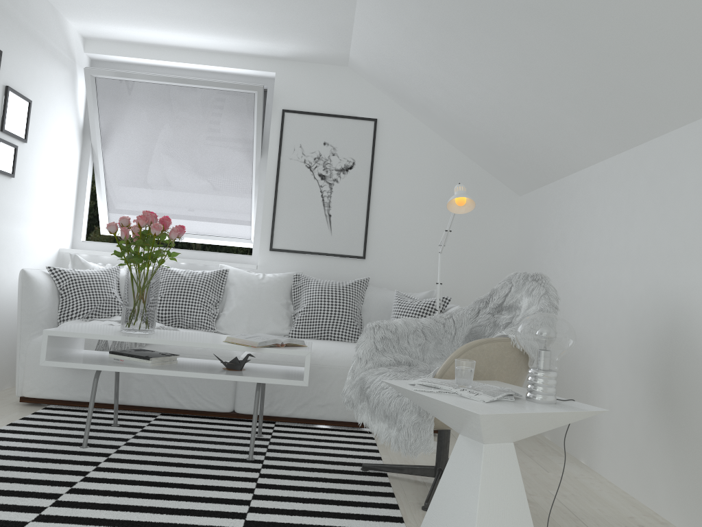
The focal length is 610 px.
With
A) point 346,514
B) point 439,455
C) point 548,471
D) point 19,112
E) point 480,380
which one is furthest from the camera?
point 19,112

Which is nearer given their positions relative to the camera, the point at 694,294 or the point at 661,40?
the point at 661,40

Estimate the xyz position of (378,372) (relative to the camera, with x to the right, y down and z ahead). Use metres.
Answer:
(0.12, 0.47, 2.60)

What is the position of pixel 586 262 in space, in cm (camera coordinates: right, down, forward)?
(132, -1, 340)

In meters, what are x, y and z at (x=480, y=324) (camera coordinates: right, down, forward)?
(0.62, 0.29, 2.90)

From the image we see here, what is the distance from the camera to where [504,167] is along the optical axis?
4.36 metres

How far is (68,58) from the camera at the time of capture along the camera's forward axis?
4.27 m

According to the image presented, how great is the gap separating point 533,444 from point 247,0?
3.14m

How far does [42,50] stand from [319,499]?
3317mm

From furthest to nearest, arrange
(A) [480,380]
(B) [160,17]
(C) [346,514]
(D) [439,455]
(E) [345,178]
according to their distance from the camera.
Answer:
1. (E) [345,178]
2. (B) [160,17]
3. (D) [439,455]
4. (A) [480,380]
5. (C) [346,514]

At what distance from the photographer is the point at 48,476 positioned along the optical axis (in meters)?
2.33

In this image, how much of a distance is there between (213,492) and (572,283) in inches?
91.8

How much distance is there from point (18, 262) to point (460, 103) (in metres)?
2.97

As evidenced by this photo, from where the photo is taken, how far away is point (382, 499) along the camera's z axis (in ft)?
7.87

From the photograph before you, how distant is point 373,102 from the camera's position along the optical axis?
463 centimetres

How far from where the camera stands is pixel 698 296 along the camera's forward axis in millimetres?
2370

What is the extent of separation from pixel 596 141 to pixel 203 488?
8.27ft

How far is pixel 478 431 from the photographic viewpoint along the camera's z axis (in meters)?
1.79

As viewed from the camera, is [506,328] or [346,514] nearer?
[346,514]

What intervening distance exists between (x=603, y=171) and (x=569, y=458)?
1.56m

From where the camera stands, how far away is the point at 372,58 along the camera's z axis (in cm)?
417

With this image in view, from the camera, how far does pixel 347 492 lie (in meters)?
2.44

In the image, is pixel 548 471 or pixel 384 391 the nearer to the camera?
pixel 384 391
